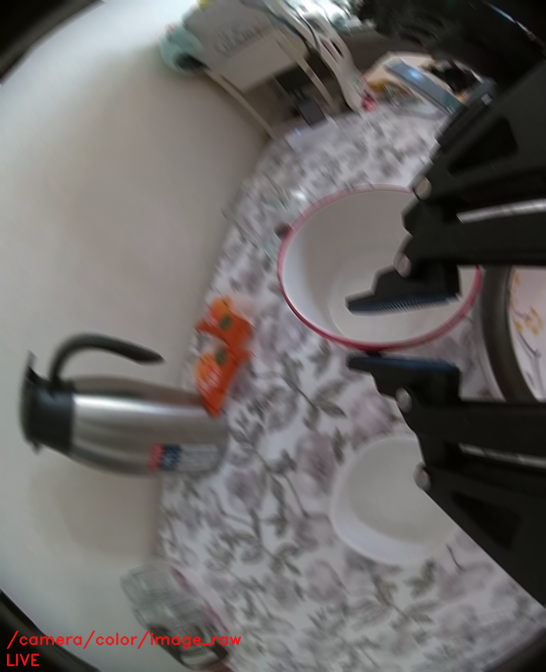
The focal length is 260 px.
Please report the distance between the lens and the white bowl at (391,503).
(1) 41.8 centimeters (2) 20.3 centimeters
(2) 20.3 centimeters
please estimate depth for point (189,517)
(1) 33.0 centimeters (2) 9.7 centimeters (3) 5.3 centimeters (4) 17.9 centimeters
(1) 33.0 centimeters
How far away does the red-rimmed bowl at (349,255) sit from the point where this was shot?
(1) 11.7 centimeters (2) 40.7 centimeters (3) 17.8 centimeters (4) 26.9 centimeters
(3) 17.8 centimeters
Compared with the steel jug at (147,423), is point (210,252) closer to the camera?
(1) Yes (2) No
(2) No
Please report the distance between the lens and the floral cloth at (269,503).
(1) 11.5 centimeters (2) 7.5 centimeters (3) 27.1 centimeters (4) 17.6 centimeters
(3) 27.1 centimeters
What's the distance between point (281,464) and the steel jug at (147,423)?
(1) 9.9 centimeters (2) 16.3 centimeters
(2) 16.3 centimeters
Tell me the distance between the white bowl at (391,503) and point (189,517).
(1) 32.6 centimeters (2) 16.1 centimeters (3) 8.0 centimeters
(1) 32.6 centimeters
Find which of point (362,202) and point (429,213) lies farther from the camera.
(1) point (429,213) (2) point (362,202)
(2) point (362,202)
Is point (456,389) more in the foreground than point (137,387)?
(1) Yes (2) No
(1) Yes
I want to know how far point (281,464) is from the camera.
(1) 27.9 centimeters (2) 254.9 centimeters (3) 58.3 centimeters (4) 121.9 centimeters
(1) 27.9 centimeters
